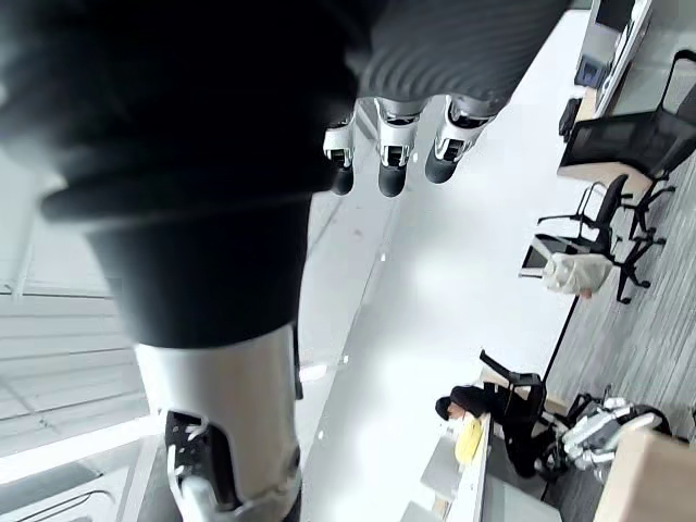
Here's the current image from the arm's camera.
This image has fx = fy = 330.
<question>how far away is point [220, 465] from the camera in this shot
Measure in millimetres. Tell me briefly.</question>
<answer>Its depth is about 75mm.</answer>
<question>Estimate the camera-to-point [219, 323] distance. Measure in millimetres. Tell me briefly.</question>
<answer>Somewhere near 65mm.</answer>
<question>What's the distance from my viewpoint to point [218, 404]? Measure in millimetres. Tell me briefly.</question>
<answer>Its depth is about 71mm.</answer>
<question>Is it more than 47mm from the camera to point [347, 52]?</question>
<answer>yes</answer>
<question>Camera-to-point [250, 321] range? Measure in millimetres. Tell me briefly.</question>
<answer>Point [250, 321] sits about 67mm away.</answer>
